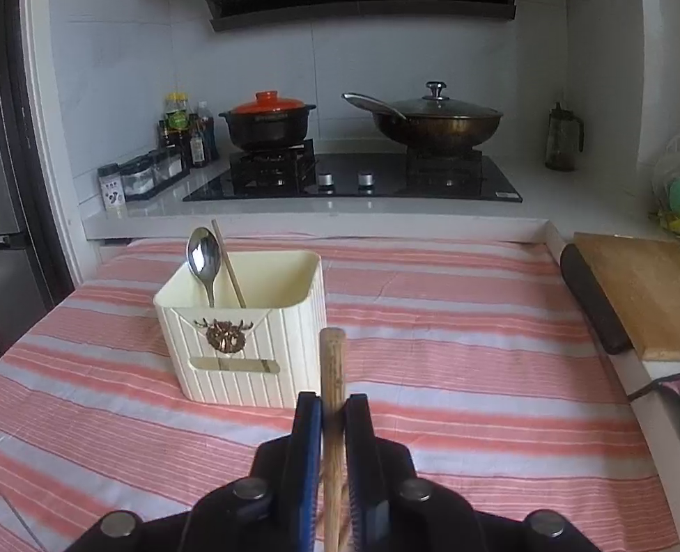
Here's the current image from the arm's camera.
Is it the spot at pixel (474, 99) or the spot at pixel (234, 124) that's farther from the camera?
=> the spot at pixel (474, 99)
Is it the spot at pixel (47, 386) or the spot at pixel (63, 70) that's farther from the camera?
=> the spot at pixel (63, 70)
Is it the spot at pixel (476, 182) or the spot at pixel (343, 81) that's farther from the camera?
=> the spot at pixel (343, 81)
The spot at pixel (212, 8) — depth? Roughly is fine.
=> 105 centimeters
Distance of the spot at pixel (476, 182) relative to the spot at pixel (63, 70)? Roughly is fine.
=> 101 centimeters
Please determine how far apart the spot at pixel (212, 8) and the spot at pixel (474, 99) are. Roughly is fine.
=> 83 centimeters
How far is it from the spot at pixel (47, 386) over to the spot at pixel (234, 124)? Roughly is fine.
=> 77 centimeters
